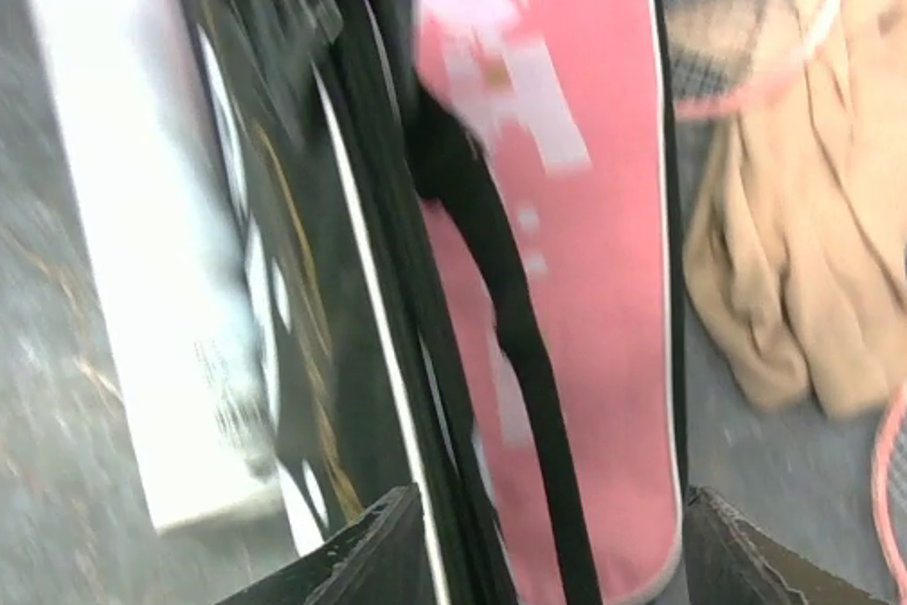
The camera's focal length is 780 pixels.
The pink cover located at (537, 47) stays where it is. Does the thin pink racket located at (749, 26) need to be moved left or right to reach it? Answer in JSON.
Answer:
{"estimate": "left"}
Left or right: which way does the black strap located at (452, 179) travel to reach the thin pink racket located at (749, 26) in this shot? Answer in JSON.
Answer:
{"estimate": "right"}
Toward the black strap located at (452, 179): does the thin pink racket located at (749, 26) go closer to the camera or farther from the camera? Answer in JSON.
Answer:
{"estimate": "closer"}
Judging by the image, which way, down or up, should the thin pink racket located at (749, 26) go to reach the black strap located at (452, 179)? Answer in JSON.
Answer:
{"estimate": "down"}
which way does the pink cover located at (537, 47) move in the image to get to the black strap located at (452, 179), up or down? Answer in JSON.
Answer:
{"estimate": "down"}
With the black strap located at (452, 179) as the destination, does the pink cover located at (537, 47) travel closer to the camera or farther from the camera? Answer in JSON.
Answer:
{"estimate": "closer"}
